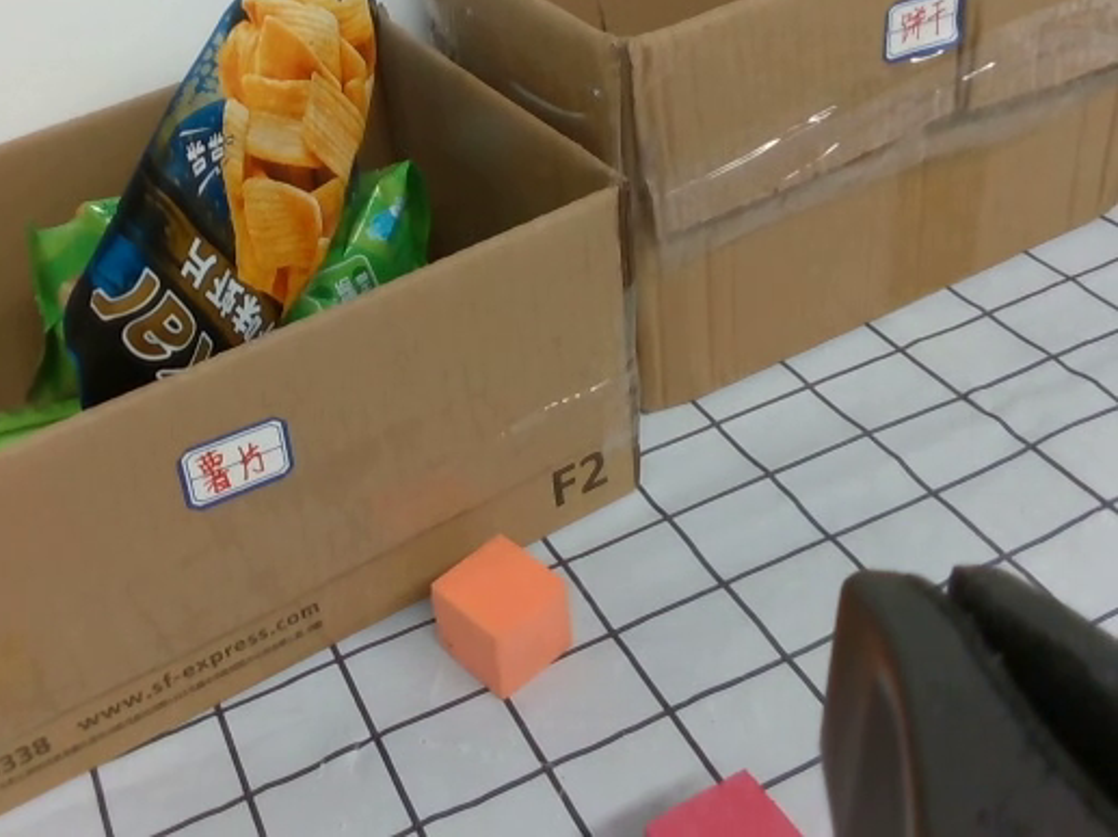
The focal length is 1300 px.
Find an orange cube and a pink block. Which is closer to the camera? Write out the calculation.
Orange cube: pixel (500, 604), depth ~ 47.0 cm
Pink block: pixel (736, 799), depth ~ 39.5 cm
Compare the depths: 39.5 < 47.0
Closer: pink block
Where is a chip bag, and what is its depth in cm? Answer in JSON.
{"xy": [225, 219], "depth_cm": 45.6}
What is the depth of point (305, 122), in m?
0.494
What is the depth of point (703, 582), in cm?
50.6
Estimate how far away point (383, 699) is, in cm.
48.6
